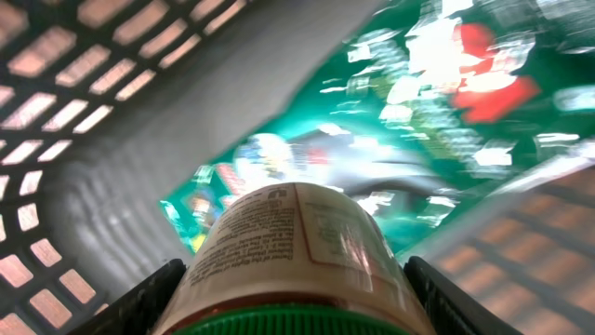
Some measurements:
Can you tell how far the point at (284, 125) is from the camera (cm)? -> 18.8 cm.
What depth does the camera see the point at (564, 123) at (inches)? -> 6.8 in.
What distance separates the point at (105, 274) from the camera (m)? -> 0.230 m.
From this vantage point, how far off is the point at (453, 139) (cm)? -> 18.1 cm.
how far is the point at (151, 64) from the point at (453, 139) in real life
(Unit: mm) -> 187 mm.
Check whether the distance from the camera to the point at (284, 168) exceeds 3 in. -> Yes.
